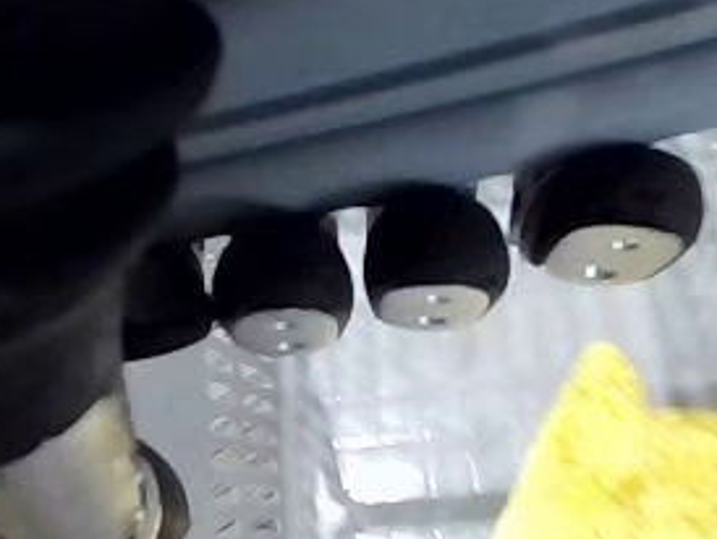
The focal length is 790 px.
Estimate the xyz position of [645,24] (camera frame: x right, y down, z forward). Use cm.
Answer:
(2.6, -2.2, 7.8)

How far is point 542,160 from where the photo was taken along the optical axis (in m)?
0.097

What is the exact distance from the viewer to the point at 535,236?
100mm

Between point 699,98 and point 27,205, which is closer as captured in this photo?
point 27,205

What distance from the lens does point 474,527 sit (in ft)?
1.115

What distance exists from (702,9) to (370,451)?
0.297 metres

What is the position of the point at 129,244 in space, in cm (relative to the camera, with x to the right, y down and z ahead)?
(-1.8, -0.2, 6.1)

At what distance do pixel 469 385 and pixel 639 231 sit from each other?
10.50 inches

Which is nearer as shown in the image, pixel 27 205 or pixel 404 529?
pixel 27 205

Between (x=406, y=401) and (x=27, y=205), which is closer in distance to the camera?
(x=27, y=205)

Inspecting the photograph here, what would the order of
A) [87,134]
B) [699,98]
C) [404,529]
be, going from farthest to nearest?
[404,529] > [699,98] > [87,134]

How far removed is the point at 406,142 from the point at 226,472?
0.238 meters

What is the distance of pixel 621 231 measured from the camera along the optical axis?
3.72 inches

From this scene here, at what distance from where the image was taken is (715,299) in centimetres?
33.9

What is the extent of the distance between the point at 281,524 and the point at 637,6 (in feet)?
1.005

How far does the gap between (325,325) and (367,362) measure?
253 millimetres

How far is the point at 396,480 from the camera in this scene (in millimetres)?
349

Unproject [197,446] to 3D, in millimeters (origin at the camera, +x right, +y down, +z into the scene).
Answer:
(-60, 66, 286)

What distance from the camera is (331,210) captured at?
10.5cm

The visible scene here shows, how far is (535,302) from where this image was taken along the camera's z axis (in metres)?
0.357

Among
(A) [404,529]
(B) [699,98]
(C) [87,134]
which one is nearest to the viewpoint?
(C) [87,134]

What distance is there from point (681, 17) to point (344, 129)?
0.111 ft

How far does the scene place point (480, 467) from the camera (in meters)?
0.346
